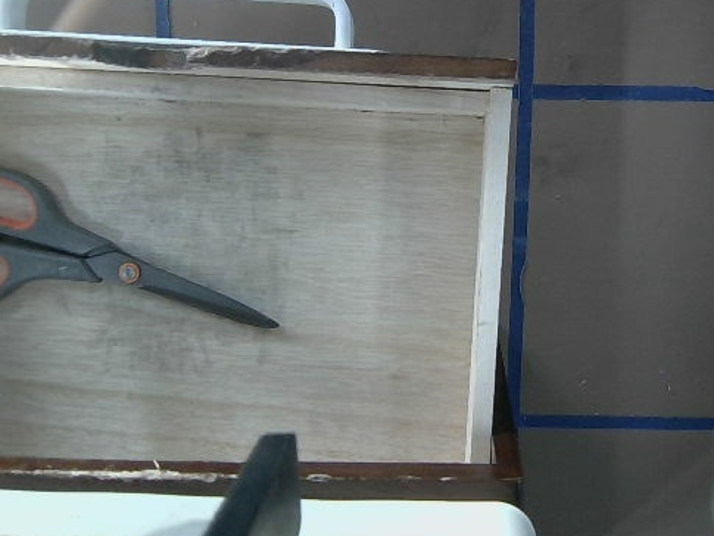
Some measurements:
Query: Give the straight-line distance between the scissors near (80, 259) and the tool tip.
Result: I estimate 28.0 centimetres.
